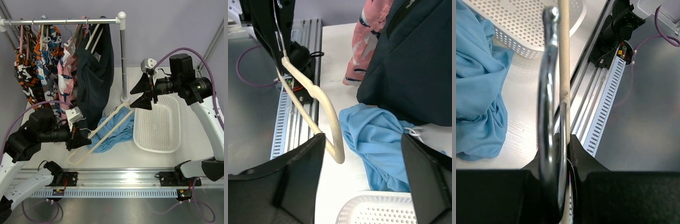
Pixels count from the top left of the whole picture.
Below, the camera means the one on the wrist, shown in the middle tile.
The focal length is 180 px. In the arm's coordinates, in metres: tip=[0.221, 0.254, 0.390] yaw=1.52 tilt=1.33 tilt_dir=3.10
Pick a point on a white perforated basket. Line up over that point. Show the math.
White perforated basket: at (372, 210)
Where the gripper would land: (370, 183)
Error right in the picture: about 0.002 m
Error up in the picture: about -0.063 m
Picture right, in the arm's axes = (cos(yaw), sin(yaw)) = (cos(1.52), sin(1.52)) = (0.051, 0.999)
Picture up, in the arm's axes = (-sin(yaw), cos(yaw)) = (-0.999, 0.051)
Move = error right * picture right + error up * picture up = 0.002 * (0.051, 0.999) + (-0.063) * (-0.999, 0.051) = (0.063, -0.001) m
Goal = tip + move = (0.221, 0.254) + (0.063, -0.001) = (0.284, 0.253) m
Length of the move = sqrt(0.063^2 + (-0.001)^2) = 0.063 m
Already lined up (within 0.02 m)? 0.063 >= 0.02, so no
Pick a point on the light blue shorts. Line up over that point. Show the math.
Light blue shorts: at (376, 140)
Where the gripper would land: (370, 183)
Error right in the picture: about 0.017 m
Error up in the picture: about 0.082 m
Picture right, in the arm's axes = (cos(yaw), sin(yaw)) = (cos(1.52), sin(1.52)) = (0.051, 0.999)
Picture up, in the arm's axes = (-sin(yaw), cos(yaw)) = (-0.999, 0.051)
Move = error right * picture right + error up * picture up = 0.017 * (0.051, 0.999) + 0.082 * (-0.999, 0.051) = (-0.081, 0.021) m
Goal = tip + move = (0.221, 0.254) + (-0.081, 0.021) = (0.140, 0.275) m
Length of the move = sqrt((-0.081)^2 + 0.021^2) = 0.084 m
Already lined up (within 0.02 m)? 0.084 >= 0.02, so no
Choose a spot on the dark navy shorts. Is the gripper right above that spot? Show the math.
Dark navy shorts: at (437, 60)
Where the gripper would land: (370, 183)
Error right in the picture: about 0.121 m
Error up in the picture: about 0.165 m
Picture right, in the arm's axes = (cos(yaw), sin(yaw)) = (cos(1.52), sin(1.52)) = (0.051, 0.999)
Picture up, in the arm's axes = (-sin(yaw), cos(yaw)) = (-0.999, 0.051)
Move = error right * picture right + error up * picture up = 0.121 * (0.051, 0.999) + 0.165 * (-0.999, 0.051) = (-0.159, 0.129) m
Goal = tip + move = (0.221, 0.254) + (-0.159, 0.129) = (0.062, 0.383) m
Length of the move = sqrt((-0.159)^2 + 0.129^2) = 0.205 m
Lined up (within 0.02 m)? 0.205 >= 0.02, so no
